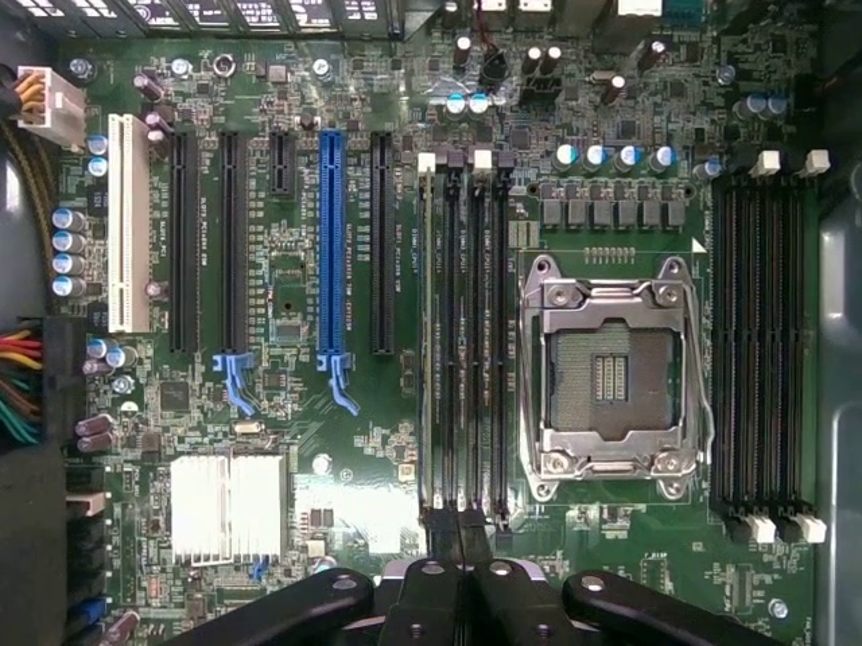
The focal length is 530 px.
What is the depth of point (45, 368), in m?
0.198
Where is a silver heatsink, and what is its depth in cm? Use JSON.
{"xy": [228, 504], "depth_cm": 21.4}
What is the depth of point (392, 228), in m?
0.221
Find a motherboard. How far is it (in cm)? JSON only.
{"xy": [404, 444], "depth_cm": 22.4}
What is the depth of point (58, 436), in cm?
20.3
